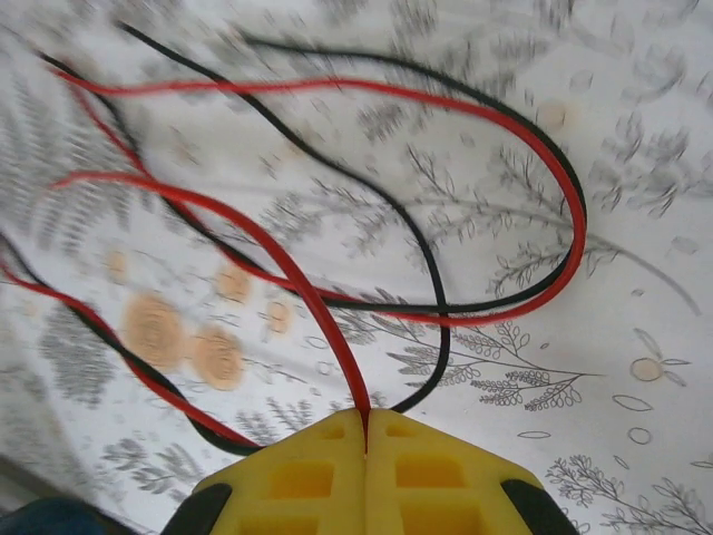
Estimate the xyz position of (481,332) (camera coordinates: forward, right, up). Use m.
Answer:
(0.160, 0.045, -0.024)

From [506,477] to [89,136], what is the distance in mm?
248

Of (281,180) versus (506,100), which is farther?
(281,180)

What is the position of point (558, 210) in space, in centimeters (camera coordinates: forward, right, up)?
(14.7, 6.8, 1.9)

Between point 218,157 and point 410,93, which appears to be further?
point 218,157

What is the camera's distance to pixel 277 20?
0.179 meters

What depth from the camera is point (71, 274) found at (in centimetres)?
23.7

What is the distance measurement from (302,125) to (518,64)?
0.085 m

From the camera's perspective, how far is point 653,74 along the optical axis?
13.4 cm

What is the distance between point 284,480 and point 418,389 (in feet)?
0.353

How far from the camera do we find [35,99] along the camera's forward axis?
0.775ft

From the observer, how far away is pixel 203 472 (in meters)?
0.215

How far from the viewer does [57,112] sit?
0.757ft

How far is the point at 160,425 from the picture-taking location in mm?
222

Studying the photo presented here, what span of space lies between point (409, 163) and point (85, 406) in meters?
0.223

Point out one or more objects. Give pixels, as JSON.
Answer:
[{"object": "red cable", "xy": [279, 261]}, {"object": "black cable", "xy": [436, 275]}]

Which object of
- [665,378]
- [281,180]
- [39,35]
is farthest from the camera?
[39,35]

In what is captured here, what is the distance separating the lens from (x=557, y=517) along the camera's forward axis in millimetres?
55
